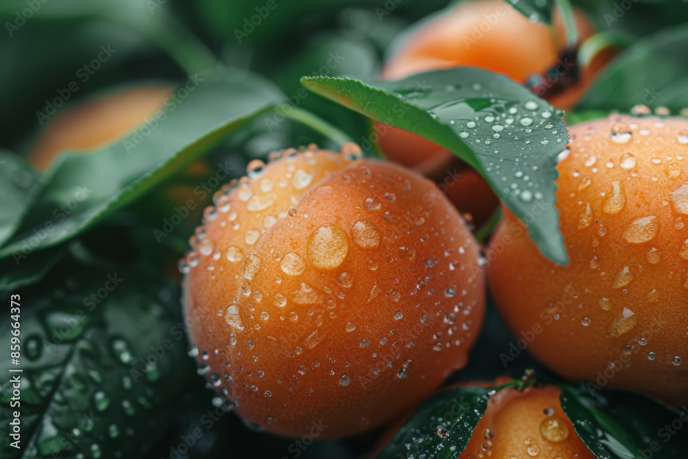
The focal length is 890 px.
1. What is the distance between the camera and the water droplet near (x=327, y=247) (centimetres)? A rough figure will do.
approximately 13 centimetres
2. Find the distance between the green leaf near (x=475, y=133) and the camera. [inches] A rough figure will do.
approximately 5 inches
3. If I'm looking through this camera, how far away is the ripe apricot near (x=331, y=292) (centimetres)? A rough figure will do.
approximately 13 centimetres
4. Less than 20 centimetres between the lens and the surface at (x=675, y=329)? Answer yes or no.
yes
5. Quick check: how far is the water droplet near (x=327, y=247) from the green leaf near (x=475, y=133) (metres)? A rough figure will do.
approximately 0.03 metres
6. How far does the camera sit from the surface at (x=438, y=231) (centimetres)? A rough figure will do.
approximately 14 centimetres
